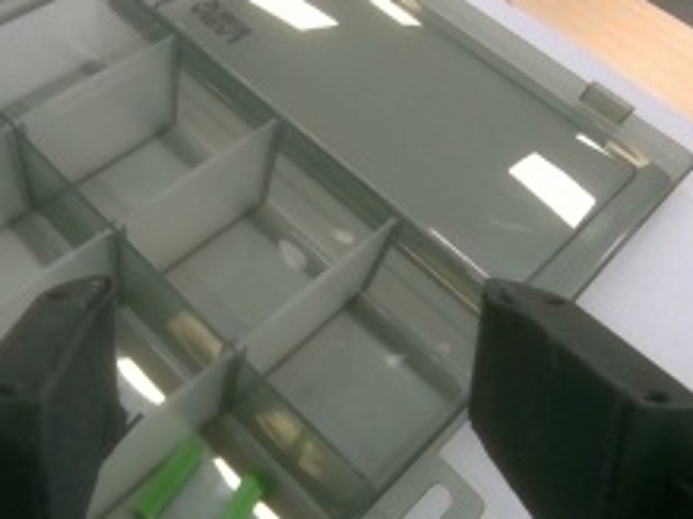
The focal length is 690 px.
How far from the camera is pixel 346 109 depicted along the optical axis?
0.903ft

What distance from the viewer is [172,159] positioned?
24.3 cm

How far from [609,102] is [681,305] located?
0.087 m

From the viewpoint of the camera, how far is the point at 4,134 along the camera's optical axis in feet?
0.614

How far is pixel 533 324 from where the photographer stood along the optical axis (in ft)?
0.298

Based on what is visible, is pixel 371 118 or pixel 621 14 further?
pixel 621 14

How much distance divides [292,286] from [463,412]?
0.075 meters

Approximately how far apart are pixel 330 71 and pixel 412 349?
12.4 centimetres

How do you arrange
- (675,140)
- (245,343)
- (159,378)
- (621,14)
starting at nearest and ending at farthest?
(245,343) → (159,378) → (675,140) → (621,14)

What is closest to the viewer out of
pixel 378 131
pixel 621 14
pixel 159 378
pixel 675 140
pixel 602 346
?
pixel 602 346

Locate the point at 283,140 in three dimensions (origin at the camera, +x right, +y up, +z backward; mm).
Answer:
(-20, 38, -219)

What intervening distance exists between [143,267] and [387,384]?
8.5 cm

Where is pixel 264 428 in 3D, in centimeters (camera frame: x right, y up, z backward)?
(-2.2, -4.6, -18.4)

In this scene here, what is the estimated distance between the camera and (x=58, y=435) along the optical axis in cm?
7.1

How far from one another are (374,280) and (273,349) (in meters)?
0.053

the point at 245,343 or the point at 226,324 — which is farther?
the point at 226,324

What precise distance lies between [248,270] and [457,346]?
7.2cm

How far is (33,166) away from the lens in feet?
0.634

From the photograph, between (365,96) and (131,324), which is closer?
(131,324)

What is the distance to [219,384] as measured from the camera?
0.574 ft

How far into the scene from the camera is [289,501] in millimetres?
189

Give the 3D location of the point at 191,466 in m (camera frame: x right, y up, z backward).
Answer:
(-0.043, -0.057, -0.185)

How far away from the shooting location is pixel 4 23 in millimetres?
215
